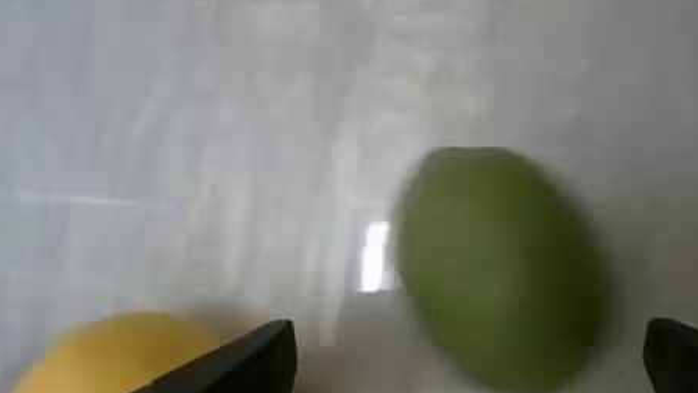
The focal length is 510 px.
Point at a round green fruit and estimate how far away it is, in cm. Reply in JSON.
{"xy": [500, 270], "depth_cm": 11.0}
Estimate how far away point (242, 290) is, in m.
0.15
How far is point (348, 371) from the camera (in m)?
0.15
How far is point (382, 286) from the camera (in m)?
0.15
